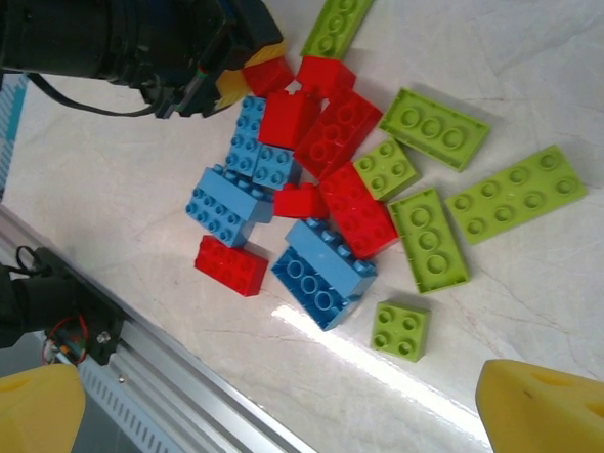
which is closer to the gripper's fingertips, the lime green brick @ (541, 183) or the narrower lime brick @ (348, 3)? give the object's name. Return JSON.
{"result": "lime green brick"}
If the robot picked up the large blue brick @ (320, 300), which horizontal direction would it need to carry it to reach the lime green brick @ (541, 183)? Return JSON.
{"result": "right"}
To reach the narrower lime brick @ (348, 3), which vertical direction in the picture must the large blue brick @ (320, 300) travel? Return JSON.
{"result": "up"}
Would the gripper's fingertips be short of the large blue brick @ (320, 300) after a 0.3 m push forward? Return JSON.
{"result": false}
